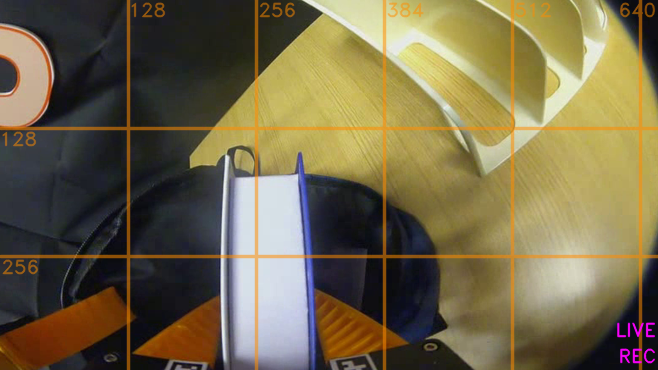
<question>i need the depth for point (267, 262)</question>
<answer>Roughly 11.9 cm</answer>
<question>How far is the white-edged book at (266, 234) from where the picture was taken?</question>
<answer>Roughly 12.6 cm</answer>
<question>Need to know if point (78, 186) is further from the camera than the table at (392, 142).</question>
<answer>Yes</answer>
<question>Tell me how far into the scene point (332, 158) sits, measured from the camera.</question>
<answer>Roughly 35.5 cm</answer>
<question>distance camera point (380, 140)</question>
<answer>Roughly 31.8 cm</answer>
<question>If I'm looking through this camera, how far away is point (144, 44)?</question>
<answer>Roughly 28.6 cm</answer>
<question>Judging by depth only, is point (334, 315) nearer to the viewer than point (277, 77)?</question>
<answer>Yes</answer>
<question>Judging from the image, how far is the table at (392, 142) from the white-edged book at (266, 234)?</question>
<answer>Roughly 22.4 cm</answer>
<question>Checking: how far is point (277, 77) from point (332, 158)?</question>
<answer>Roughly 23.7 cm</answer>
